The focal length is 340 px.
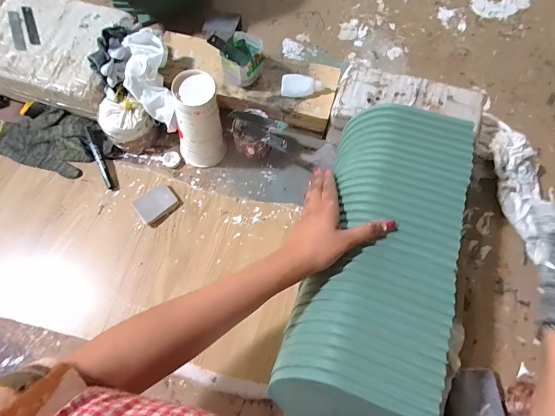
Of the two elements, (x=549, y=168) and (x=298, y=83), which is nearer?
(x=298, y=83)

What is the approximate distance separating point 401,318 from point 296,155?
33.3 centimetres

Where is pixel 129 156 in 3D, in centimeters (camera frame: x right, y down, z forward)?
(-28.3, -9.8, 62.1)

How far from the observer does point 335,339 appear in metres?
0.42

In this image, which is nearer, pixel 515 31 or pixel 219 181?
pixel 219 181

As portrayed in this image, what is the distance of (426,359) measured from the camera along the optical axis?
0.40 metres

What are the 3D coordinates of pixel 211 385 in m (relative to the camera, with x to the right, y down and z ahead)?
(-0.096, 0.257, 0.481)

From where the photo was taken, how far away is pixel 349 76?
1.889 ft

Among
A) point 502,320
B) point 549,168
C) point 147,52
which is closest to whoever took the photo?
point 147,52

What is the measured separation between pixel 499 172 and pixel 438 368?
1.199 ft

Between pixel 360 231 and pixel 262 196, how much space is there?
23.2 cm

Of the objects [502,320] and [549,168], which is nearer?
[502,320]

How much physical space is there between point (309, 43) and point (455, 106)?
0.33m

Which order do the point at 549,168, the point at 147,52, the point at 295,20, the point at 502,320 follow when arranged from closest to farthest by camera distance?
the point at 147,52 → the point at 502,320 → the point at 549,168 → the point at 295,20

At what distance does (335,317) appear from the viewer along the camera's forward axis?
423mm

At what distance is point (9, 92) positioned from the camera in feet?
1.96

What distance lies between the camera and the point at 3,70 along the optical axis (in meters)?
0.54

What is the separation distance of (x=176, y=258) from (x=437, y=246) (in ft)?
1.27

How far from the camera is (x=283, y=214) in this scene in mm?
587

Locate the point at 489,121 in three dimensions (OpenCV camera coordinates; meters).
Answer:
(0.383, -0.158, 0.642)

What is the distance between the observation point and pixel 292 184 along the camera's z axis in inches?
23.94

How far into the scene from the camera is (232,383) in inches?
18.81

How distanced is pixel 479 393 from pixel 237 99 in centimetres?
57.9
